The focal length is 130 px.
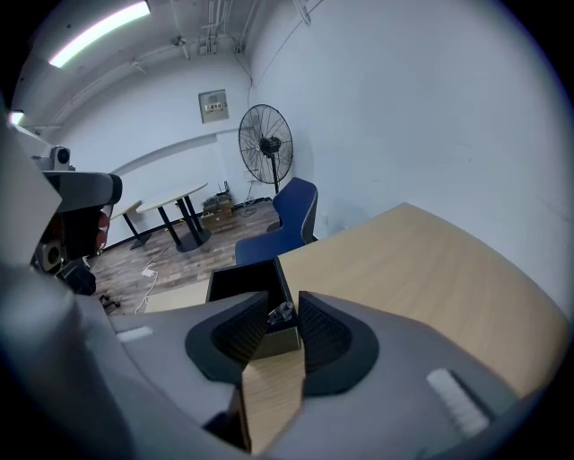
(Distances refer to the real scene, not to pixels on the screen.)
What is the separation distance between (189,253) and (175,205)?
53.54 inches

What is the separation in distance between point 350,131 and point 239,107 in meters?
2.21

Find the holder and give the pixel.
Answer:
(239,280)

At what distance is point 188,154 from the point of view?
1.93 metres

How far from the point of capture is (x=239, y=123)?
197.1 centimetres

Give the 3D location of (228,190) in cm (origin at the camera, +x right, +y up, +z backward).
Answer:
(-104.7, 67.4, -240.0)

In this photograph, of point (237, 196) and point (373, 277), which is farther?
point (237, 196)

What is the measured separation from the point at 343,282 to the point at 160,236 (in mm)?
2998

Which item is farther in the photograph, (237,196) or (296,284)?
(237,196)

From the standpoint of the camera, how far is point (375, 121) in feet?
1.64

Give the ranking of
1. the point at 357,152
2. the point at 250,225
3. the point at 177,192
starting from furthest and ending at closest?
the point at 250,225 → the point at 177,192 → the point at 357,152

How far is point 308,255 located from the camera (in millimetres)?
329

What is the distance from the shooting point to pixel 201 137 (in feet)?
6.20

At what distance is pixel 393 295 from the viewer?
197 millimetres

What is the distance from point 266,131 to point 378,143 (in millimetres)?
1056

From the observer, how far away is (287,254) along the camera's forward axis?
0.34 m

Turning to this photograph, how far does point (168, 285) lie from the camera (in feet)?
3.73

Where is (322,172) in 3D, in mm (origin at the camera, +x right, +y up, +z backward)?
(309, 436, -1034)
